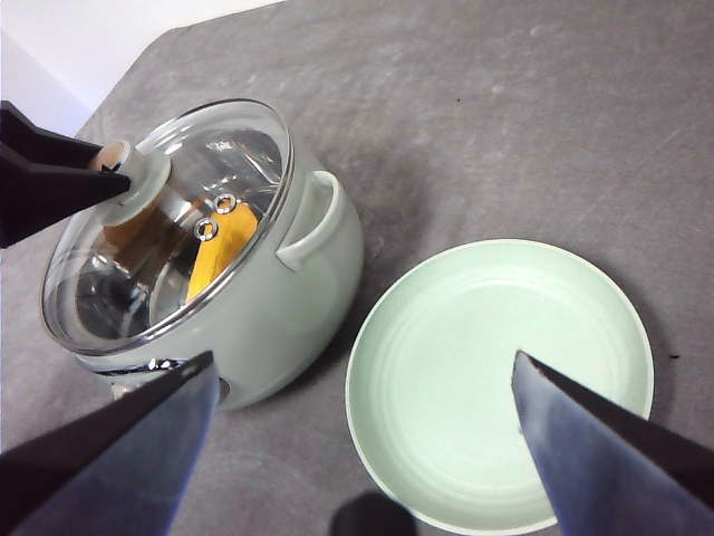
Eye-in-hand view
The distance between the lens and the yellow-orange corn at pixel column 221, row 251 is forty-two centimetres.
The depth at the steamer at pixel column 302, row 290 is thirty-six centimetres.
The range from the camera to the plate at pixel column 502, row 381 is thirty-four centimetres.
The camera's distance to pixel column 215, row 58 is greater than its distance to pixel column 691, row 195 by fifty-one centimetres.
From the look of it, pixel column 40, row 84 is one hundred twenty-four centimetres from the camera.
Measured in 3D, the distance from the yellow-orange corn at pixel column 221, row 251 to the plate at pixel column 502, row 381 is twenty-four centimetres.
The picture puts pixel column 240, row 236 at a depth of forty-three centimetres.
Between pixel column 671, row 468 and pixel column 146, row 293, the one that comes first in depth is pixel column 671, row 468.
